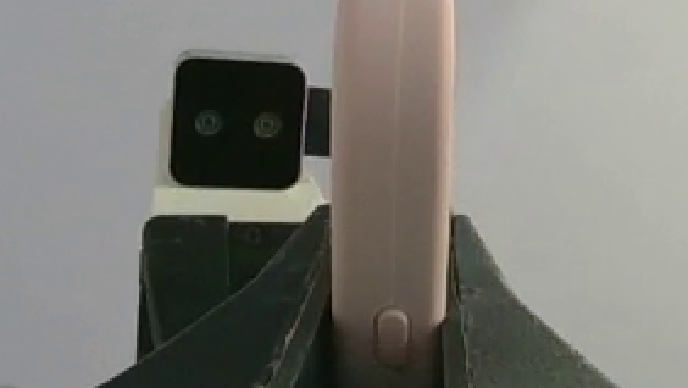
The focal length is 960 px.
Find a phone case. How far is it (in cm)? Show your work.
Pixel: (391, 159)
Edges: (333, 304), (446, 306)
Apparent size = sqrt((446 - 333)**2 + (306 - 304)**2) = 113 px
Actual size ~ 1.1 cm
Distance from the camera = focal length * actual size / apparent size = 960 * 1.1 / 113 = 9.3 cm
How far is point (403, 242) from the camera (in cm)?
9.7
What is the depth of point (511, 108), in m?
0.848
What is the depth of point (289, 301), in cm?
10.3
